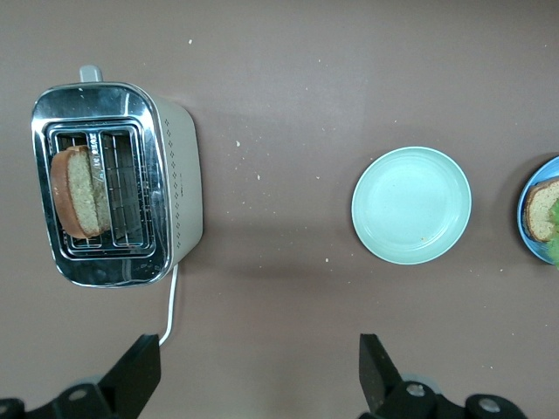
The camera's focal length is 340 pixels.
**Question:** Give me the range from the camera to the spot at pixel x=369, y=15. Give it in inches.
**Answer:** Around 20.9 inches

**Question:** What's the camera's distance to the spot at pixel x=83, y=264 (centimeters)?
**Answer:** Around 41.6 centimeters

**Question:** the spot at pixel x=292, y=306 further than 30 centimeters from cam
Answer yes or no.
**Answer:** Yes

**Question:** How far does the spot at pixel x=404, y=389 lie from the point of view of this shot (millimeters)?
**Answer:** Around 105 millimeters

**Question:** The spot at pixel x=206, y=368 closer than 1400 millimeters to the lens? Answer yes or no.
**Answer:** Yes

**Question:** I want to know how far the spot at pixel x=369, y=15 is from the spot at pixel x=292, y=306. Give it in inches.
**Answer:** Around 20.0 inches

